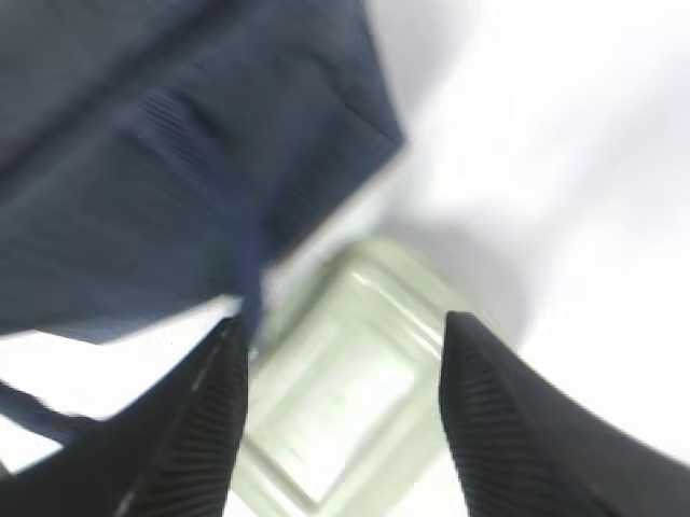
Query: Quick one: gripper-relative move to the lunch box at <345, 397>, all three components, in cm? Tell me briefly.
Result: Approximately 0.3 centimeters right, 9.9 centimeters down and 9.7 centimeters forward.
